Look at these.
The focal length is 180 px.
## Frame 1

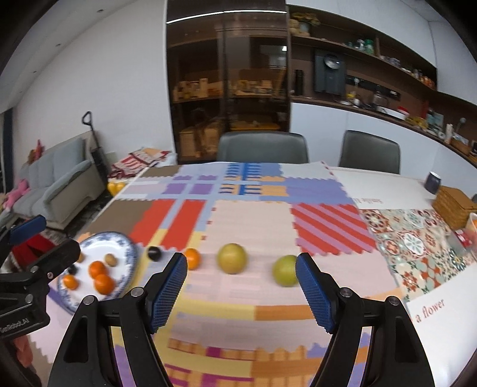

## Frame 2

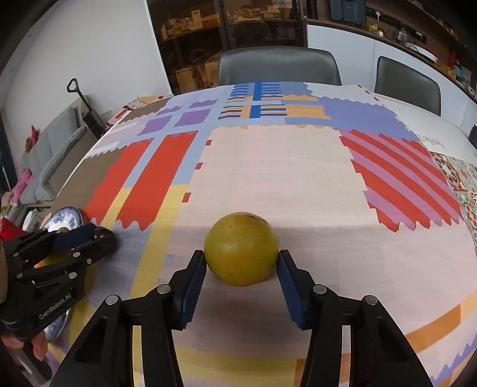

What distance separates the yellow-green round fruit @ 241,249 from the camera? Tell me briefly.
Somewhere near 97 mm.
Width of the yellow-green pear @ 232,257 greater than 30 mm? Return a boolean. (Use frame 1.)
true
